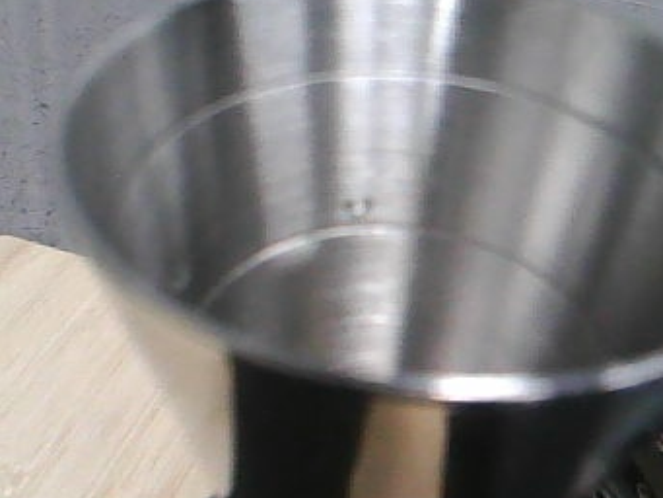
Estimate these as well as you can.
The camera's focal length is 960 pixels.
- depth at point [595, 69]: 10.2 cm
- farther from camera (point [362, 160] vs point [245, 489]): point [362, 160]
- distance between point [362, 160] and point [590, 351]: 3.6 cm
